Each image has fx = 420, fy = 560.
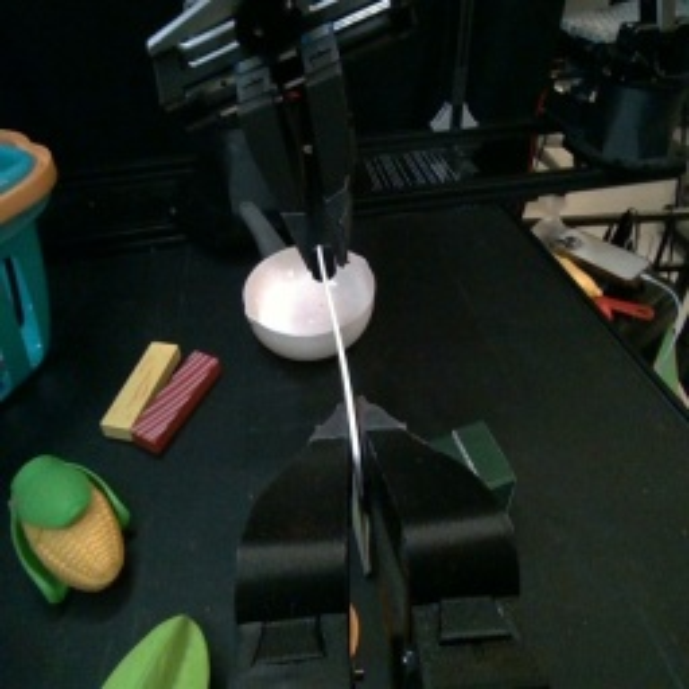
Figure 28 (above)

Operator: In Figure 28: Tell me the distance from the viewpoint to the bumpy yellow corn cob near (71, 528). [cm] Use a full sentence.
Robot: Looking through the camera, the bumpy yellow corn cob near (71, 528) is about 23.0 cm away.
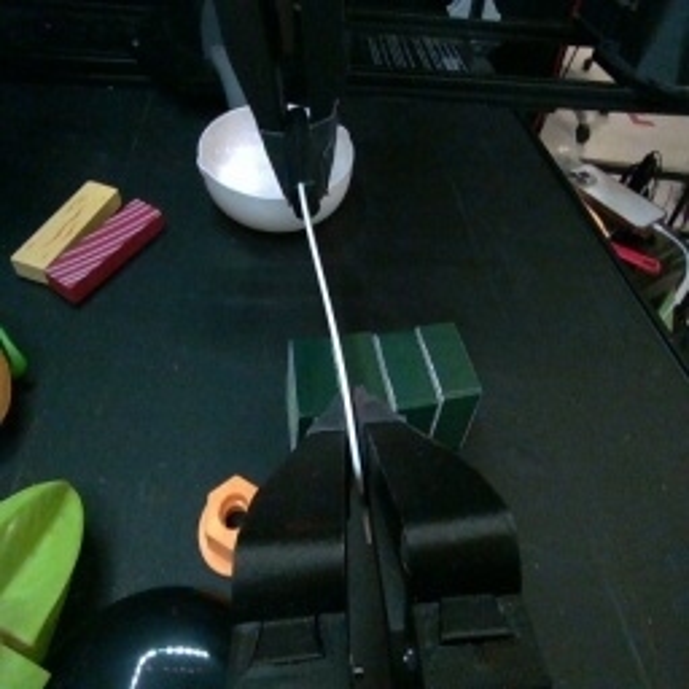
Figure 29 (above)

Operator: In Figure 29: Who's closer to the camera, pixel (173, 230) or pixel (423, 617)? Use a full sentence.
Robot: Depth-wise, of pixel (173, 230) and pixel (423, 617), the nearer is pixel (423, 617).
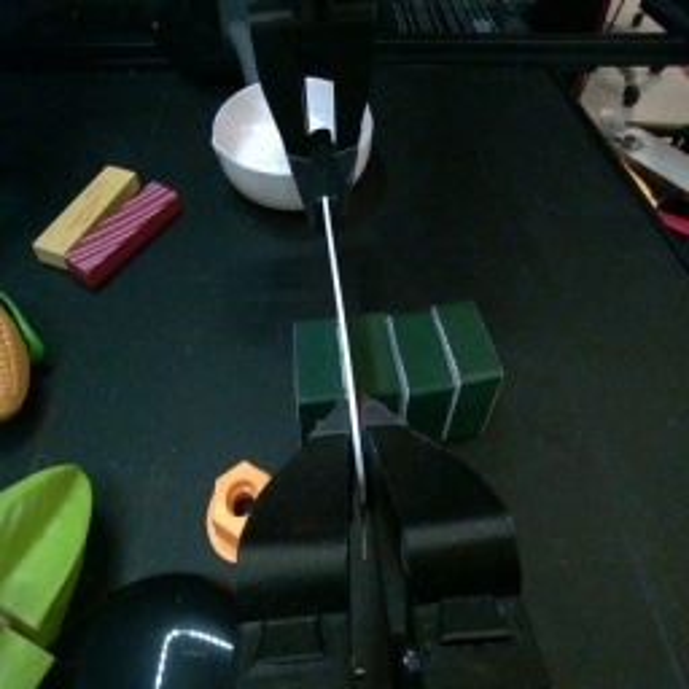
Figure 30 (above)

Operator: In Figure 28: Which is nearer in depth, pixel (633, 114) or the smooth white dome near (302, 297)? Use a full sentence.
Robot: Between the smooth white dome near (302, 297) and pixel (633, 114), the nearer to the camera turns out to be the smooth white dome near (302, 297).
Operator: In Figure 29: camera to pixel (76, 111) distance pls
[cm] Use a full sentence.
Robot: The camera sees pixel (76, 111) at a depth of 38.2 cm.
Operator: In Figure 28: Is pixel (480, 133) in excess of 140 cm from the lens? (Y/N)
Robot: N
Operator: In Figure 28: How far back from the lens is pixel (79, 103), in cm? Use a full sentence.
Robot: From where the picture was taken, pixel (79, 103) is about 64.4 cm away.
